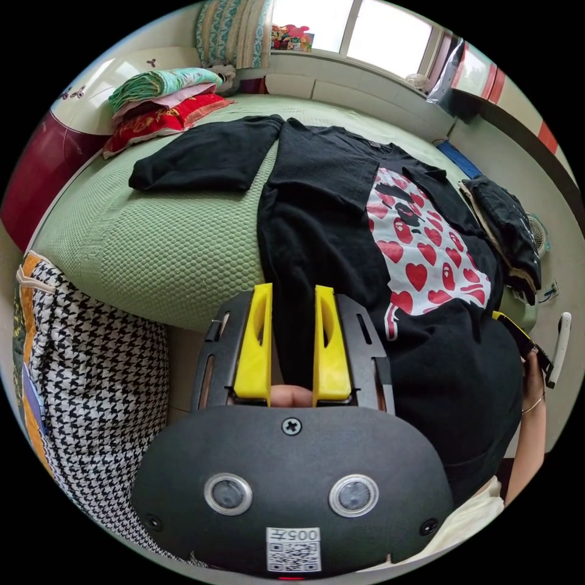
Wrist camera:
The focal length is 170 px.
the point at [281, 222] observed depth = 7.3 in.
range offset the point at [206, 359] behind the point at [314, 414] = 0.9 in.
farthest of the point at [374, 310] and the point at [390, 216] = The point at [390, 216].
the point at [259, 258] depth from viewpoint = 7.0 in.
the point at [314, 414] / the point at [390, 216] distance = 10.4 in.
depth to the point at [350, 286] = 7.0 in.
